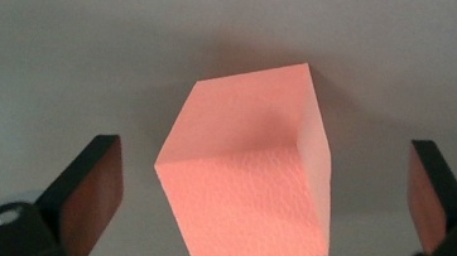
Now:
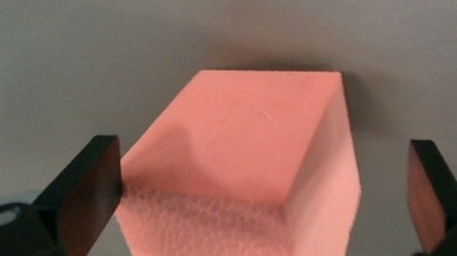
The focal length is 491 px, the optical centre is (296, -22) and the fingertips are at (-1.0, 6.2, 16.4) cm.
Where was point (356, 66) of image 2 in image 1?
[321, 58]
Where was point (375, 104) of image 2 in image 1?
[337, 86]
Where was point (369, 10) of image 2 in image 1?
[327, 16]
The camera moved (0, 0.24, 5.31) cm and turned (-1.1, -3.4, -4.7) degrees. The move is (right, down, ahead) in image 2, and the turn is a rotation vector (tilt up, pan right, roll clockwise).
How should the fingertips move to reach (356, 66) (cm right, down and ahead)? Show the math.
In image 1: (321, 58)
Lens distortion: small
With the camera's turn undone = (321, 58) rotated by (1.1, 3.4, 4.7) degrees = (344, 52)
Shift in y = 52 - 66 = -14 px
Pixels from centre = 52 - (-22) = 74 px
Depth = (focal length * move down - pixels from centre * move ahead) / shift = (491 * 0.24 - 74 * 5.31) / (-14) = (117.84 - 392.94) / (-14) = -275.1 / (-14) = 19.7 cm
Right of the camera = (x - centre x) * depth / focal length = (356 - 296) * 19.7 / 491 = 2.4 cm
Down from the camera = (y - centre y) * depth / focal length = (66 - (-22)) * 19.7 / 491 = 3.5 cm
Offset = (right, down, depth) - fingertips = (2.4, 3.5, 19.7) - (-1.0, 6.2, 16.4) = (3.4, -2.7, 3.3) cm
Would the fingertips close on that exact spot? no
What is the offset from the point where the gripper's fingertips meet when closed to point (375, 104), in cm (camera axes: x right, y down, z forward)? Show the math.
In image 1: (337, 86)
Lens distortion: small
With the camera's turn undone = (337, 86) rotated by (1.1, 3.4, 4.7) degrees = (358, 81)
Shift in y = 81 - 104 = -23 px
Pixels from centre = 81 - (-22) = 103 px
Depth = (focal length * move down - pixels from centre * move ahead) / shift = (491 * 0.24 - 103 * 5.31) / (-23) = (117.84 - 546.93) / (-23) = -429.09 / (-23) = 18.7 cm
Right of the camera = (x - centre x) * depth / focal length = (375 - 296) * 18.7 / 491 = 3.0 cm
Down from the camera = (y - centre y) * depth / focal length = (104 - (-22)) * 18.7 / 491 = 4.8 cm
Offset = (right, down, depth) - fingertips = (3.0, 4.8, 18.7) - (-1.0, 6.2, 16.4) = (4.0, -1.4, 2.3) cm
Would the fingertips close on that exact spot? no
